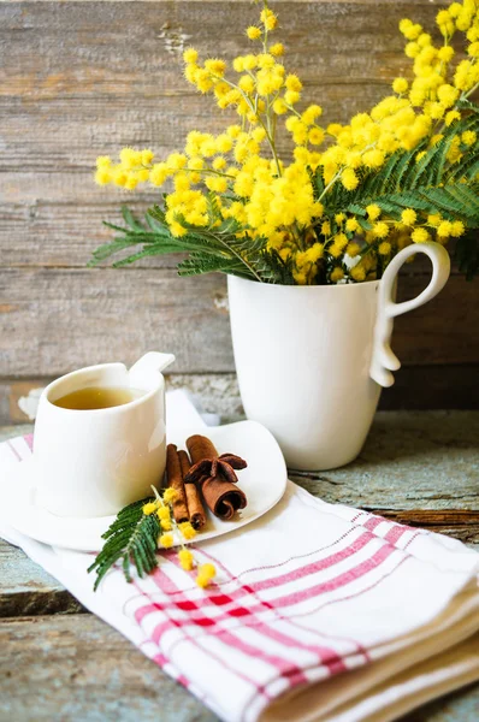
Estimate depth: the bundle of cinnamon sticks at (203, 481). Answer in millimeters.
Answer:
583 mm, roughly.
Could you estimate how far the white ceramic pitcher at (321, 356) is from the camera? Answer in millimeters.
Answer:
Looks like 624 mm.
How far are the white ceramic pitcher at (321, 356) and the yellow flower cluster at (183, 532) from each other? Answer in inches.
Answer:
Roughly 5.9 in.
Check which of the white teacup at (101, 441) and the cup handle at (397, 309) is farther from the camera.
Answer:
The cup handle lies farther out.
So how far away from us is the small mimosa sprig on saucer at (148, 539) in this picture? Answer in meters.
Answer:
Its depth is about 0.535 m.
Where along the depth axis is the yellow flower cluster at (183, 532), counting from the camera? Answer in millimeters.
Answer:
The yellow flower cluster at (183, 532) sits about 535 mm away.
